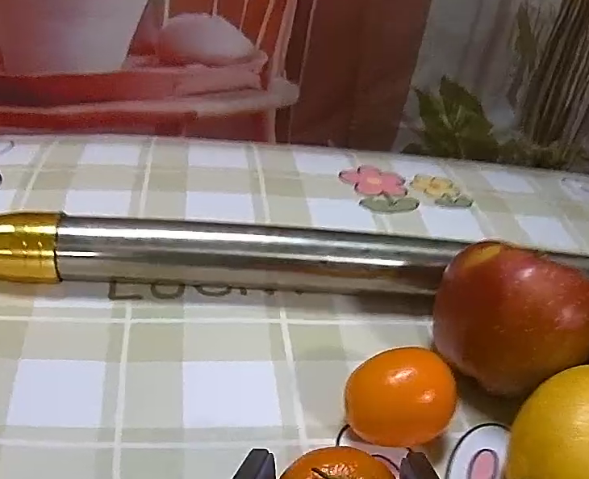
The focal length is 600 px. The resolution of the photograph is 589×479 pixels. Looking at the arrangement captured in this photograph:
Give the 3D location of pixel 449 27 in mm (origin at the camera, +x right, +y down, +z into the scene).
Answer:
(148, -213, 561)

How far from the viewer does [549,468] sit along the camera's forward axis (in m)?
0.166

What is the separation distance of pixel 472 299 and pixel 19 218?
19.0 centimetres

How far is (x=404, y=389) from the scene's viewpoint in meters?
0.194

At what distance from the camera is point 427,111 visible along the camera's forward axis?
61.5cm

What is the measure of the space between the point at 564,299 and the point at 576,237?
0.168 meters

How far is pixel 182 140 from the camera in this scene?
1.271 feet

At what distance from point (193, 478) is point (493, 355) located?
117 mm

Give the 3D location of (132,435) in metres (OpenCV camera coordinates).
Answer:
(-0.057, 0.067, 0.198)

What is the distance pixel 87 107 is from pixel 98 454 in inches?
16.24

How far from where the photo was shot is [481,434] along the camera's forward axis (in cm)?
21.8

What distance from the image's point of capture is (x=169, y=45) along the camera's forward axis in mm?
518

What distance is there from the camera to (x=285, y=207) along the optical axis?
12.93 inches

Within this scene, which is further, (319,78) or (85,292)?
(319,78)

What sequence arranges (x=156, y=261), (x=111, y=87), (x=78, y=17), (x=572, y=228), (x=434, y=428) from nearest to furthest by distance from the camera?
(x=434, y=428)
(x=156, y=261)
(x=572, y=228)
(x=78, y=17)
(x=111, y=87)

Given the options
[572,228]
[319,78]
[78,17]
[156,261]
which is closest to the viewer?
[156,261]

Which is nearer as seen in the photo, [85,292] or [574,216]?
[85,292]

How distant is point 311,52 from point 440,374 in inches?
16.64

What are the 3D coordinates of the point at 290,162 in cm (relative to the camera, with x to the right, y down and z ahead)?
(-0.3, -4.8, 37.6)

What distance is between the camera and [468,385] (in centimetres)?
23.8

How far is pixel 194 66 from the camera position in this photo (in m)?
0.535

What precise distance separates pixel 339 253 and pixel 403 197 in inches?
4.45

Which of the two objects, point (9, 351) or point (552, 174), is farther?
point (552, 174)
